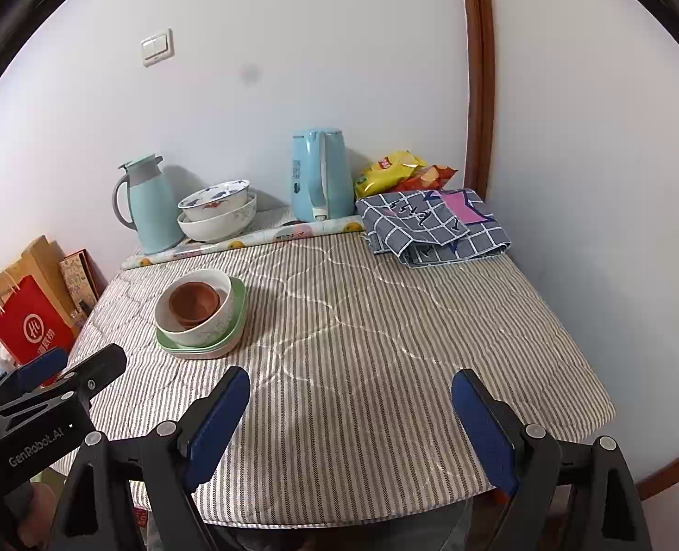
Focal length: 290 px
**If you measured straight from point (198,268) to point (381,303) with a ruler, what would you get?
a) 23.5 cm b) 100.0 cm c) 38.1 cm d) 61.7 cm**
c

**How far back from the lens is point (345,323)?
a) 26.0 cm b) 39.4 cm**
b

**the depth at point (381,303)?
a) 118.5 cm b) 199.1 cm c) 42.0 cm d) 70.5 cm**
c

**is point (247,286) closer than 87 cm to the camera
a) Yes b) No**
a

